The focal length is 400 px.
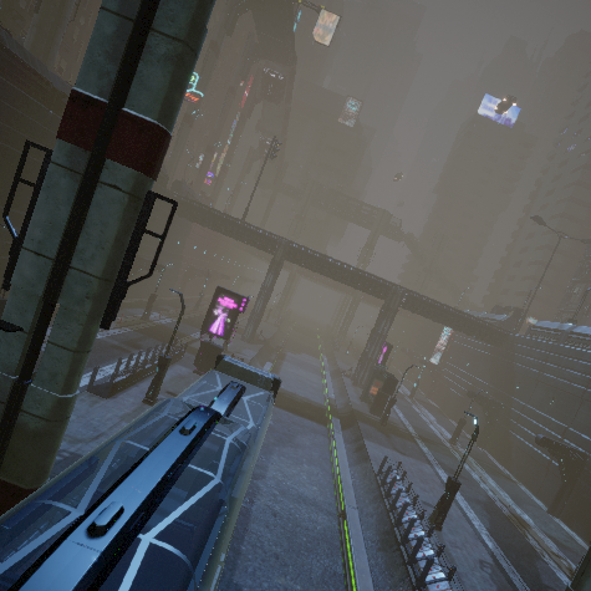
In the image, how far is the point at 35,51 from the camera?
27165 mm

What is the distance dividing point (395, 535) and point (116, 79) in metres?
18.1

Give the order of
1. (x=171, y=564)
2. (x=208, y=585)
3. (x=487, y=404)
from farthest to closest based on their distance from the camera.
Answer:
(x=487, y=404), (x=208, y=585), (x=171, y=564)

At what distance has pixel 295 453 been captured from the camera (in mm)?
22737

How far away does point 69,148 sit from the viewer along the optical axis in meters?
9.24

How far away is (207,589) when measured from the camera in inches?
287

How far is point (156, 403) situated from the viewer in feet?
64.6

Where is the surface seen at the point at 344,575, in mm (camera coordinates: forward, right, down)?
(13758, 1790, 10365)

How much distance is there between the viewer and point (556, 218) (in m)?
71.8

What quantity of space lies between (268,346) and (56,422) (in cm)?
4110

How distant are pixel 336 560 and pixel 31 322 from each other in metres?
13.3

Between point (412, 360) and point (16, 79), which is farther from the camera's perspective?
point (412, 360)

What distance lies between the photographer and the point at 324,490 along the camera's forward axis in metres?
19.5

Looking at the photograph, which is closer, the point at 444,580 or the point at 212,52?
the point at 444,580

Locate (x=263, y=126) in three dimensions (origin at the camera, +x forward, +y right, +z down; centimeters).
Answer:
(7711, -586, -3081)

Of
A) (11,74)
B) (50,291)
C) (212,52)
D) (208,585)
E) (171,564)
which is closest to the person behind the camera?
(171,564)

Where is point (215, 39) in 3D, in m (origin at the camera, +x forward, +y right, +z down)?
(50.96, -9.43, -30.28)

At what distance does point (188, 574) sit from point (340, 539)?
31.7 feet

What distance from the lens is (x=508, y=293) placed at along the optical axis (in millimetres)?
77892

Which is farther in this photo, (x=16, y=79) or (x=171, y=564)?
(x=16, y=79)

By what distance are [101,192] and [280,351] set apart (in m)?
44.2

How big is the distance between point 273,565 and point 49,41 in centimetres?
3358

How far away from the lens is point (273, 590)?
11.9 metres
